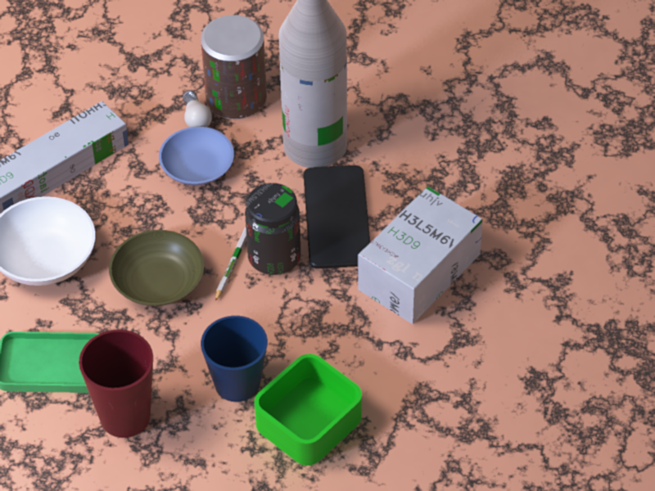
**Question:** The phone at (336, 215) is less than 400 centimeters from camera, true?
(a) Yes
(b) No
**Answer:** a

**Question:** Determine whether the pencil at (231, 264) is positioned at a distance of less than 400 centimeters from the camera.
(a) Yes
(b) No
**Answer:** a

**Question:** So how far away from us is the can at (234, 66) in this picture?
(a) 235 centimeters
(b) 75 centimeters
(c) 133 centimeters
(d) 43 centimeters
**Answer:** a

